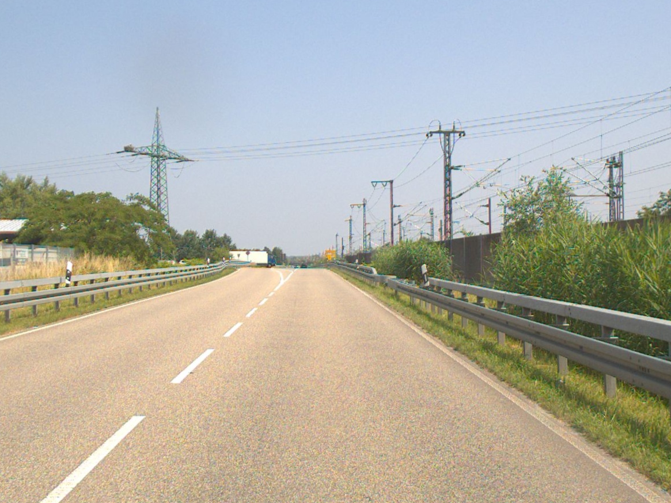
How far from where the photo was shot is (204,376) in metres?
11.8

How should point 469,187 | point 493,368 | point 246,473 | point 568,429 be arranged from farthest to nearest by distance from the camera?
1. point 469,187
2. point 493,368
3. point 568,429
4. point 246,473

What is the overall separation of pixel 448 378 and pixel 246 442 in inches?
187

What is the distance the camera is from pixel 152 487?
245 inches

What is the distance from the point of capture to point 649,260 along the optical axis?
12.6 meters

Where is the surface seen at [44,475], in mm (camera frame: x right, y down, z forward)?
(-2024, 1485, 6444)

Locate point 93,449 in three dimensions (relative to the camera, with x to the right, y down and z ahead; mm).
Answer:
(-1907, 1486, 7295)

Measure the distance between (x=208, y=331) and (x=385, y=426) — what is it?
35.2 feet

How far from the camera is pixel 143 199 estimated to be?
4650cm

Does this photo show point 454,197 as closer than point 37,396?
No

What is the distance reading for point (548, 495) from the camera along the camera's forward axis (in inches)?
240

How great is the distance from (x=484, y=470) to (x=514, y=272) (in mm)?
15561

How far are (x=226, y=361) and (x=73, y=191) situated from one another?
1454 inches

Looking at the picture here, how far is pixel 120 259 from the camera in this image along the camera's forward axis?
4507cm

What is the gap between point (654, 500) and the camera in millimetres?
5963

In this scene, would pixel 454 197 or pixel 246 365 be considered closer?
pixel 246 365

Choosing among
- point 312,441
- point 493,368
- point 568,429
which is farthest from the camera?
point 493,368

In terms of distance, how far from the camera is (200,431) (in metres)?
8.08

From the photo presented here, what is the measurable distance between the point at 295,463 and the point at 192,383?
4.38m

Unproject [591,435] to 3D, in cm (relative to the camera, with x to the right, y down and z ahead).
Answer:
(222, 153, 806)

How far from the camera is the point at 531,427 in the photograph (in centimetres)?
844

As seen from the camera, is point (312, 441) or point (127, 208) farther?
point (127, 208)

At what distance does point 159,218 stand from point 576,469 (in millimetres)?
40598
